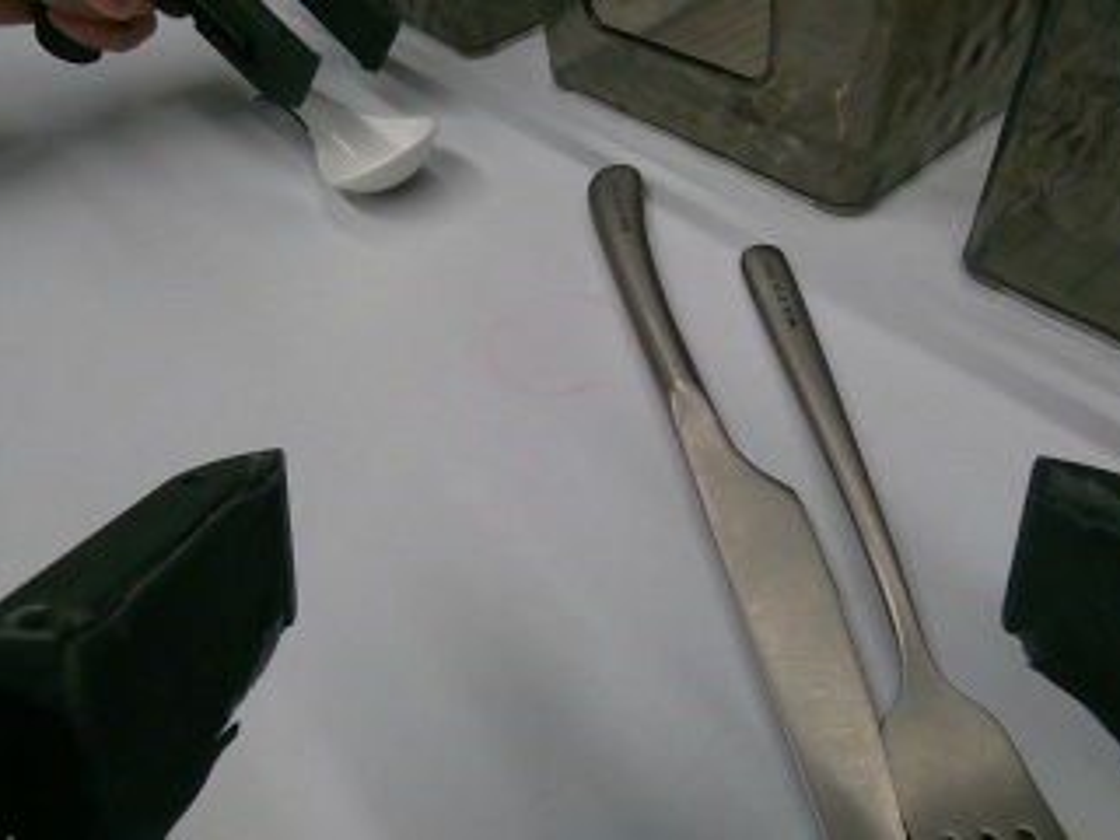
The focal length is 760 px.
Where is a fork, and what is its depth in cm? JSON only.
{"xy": [964, 782], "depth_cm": 12.6}
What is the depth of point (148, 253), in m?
0.269
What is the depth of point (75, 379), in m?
0.230
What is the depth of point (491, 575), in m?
0.166
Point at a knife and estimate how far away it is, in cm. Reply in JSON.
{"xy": [778, 575], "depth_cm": 15.6}
